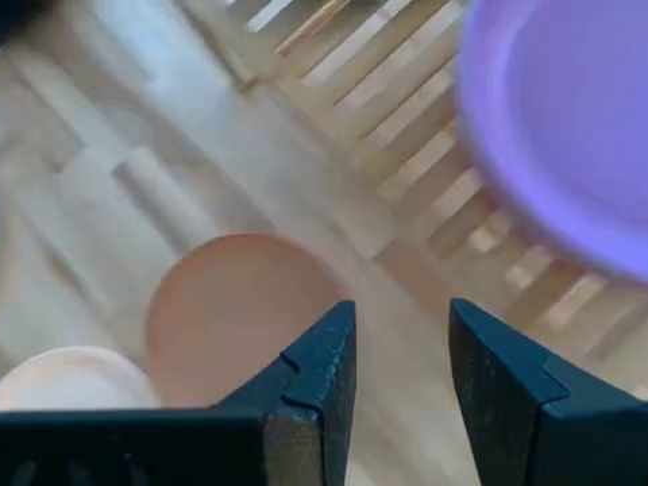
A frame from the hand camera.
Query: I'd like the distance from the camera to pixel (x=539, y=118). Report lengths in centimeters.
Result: 19.9cm
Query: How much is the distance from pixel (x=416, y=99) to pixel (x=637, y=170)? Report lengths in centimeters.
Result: 11.9cm
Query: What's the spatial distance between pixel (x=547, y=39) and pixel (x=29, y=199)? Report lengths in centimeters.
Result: 49.7cm
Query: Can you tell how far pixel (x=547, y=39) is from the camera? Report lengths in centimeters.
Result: 20.6cm
